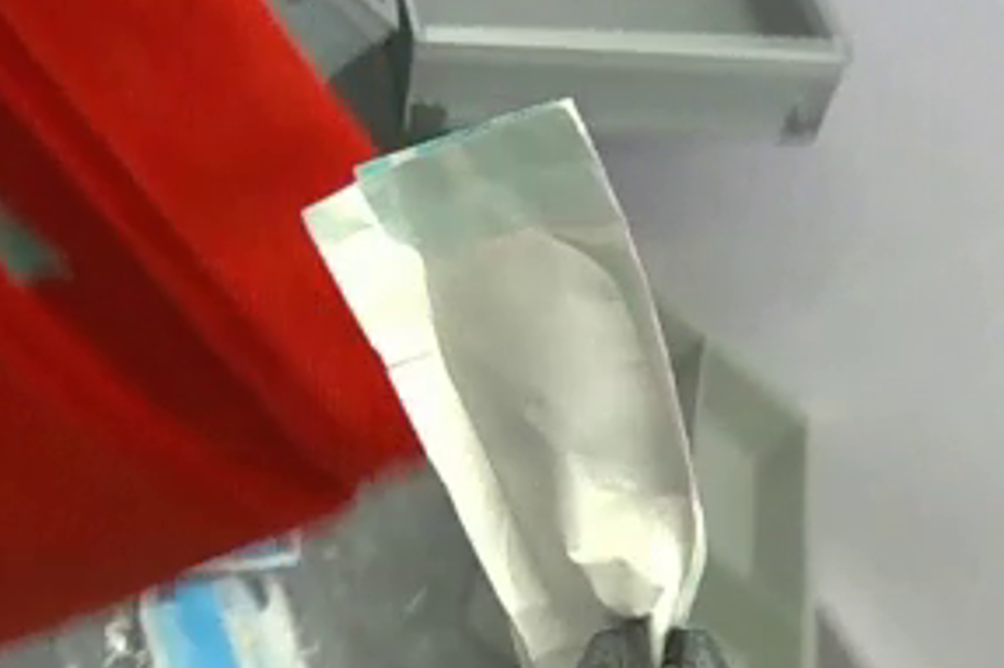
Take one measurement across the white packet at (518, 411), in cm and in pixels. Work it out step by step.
Actual size ≈ 2.5 cm
Endpoints: (427, 454), (661, 344)
Size in the image = sqrt((661 - 427)^2 + (454 - 344)^2) = 259 px
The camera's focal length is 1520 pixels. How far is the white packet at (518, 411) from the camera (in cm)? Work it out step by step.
Distance from the camera = focal length * actual size / size in the image = 1520 * 2.5 / 259 = 14.7 cm
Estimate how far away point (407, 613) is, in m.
0.50
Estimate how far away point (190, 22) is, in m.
0.16
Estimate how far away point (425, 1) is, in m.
0.53
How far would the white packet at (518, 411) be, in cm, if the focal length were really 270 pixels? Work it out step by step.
Distance from the camera = focal length * actual size / size in the image = 270 * 2.5 / 259 = 2.6 cm
